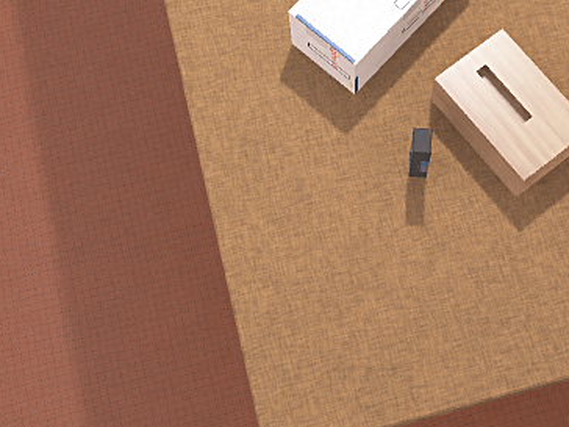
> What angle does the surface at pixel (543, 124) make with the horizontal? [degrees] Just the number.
0
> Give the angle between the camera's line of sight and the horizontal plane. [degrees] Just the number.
74
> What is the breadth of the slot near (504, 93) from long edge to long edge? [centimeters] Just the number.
1.1
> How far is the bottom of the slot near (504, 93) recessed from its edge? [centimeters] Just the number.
1.2
